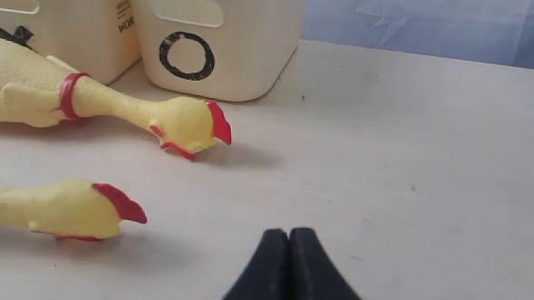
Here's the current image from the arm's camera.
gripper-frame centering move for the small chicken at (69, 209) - 0.14 m left, then 0.07 m down
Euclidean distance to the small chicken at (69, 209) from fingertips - 0.23 m
